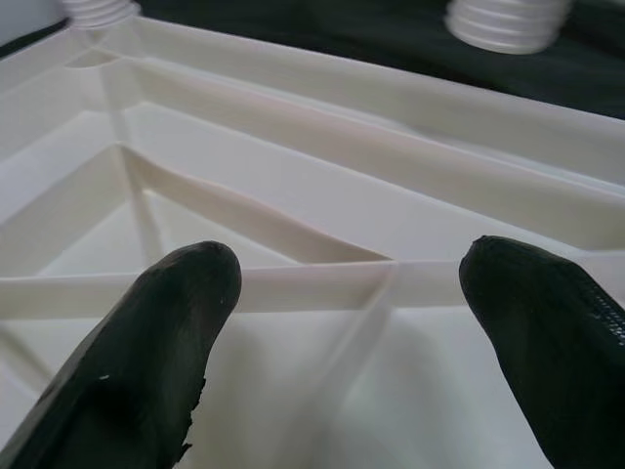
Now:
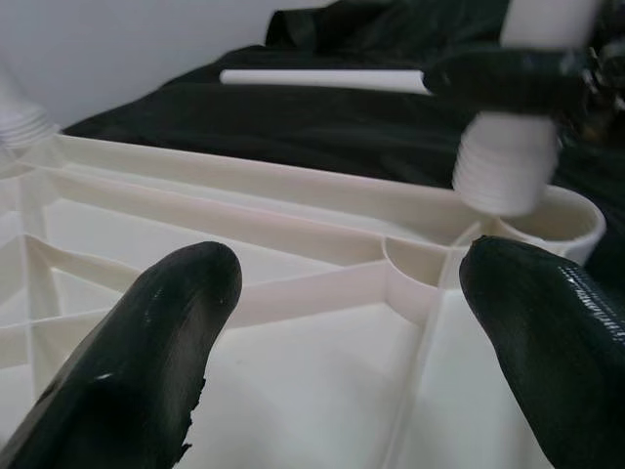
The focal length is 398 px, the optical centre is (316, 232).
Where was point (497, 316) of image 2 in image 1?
on the gripper
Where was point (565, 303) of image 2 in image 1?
on the gripper
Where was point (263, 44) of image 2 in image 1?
out of view
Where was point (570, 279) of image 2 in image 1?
on the gripper
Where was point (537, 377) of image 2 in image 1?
on the gripper
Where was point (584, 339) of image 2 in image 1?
on the gripper
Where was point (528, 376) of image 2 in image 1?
on the gripper
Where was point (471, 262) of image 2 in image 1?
on the gripper
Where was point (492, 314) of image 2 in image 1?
on the gripper
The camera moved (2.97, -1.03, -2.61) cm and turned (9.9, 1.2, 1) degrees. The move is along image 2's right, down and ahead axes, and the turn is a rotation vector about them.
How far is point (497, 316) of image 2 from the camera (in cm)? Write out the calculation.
Match in image 1: it moves with the camera, so can't triangulate
Estimated depth: about 8.6 cm
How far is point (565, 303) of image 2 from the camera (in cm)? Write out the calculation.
Match in image 1: it moves with the camera, so can't triangulate
Estimated depth: about 6.7 cm
